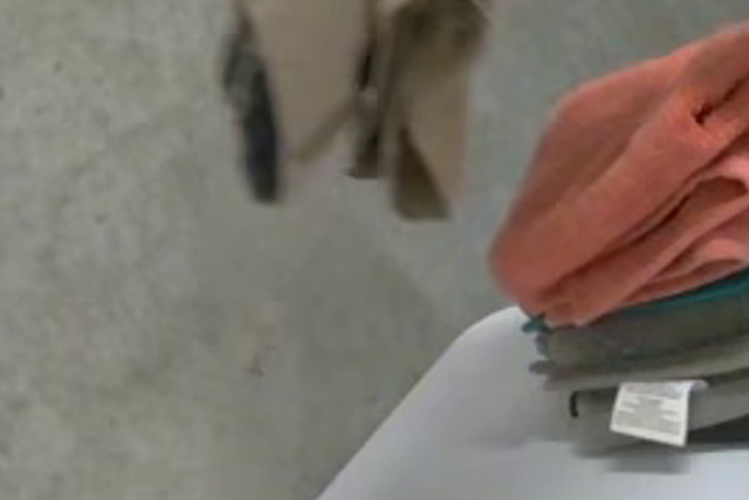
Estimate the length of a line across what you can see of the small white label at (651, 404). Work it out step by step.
True size: about 3.9 cm
Edges: (619, 396), (689, 414)
Apparent size = sqrt((689 - 619)^2 + (414 - 396)^2) = 72 px
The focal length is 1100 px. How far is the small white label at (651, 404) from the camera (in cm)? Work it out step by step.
Distance = focal length * true size / apparent size = 1100 * 3.9 / 72 = 59.6 cm
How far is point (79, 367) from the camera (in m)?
0.71
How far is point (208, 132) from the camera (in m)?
0.84
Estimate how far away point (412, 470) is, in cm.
77.3
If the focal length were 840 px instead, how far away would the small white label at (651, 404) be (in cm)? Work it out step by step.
Distance = focal length * true size / apparent size = 840 * 3.9 / 72 = 45.5 cm
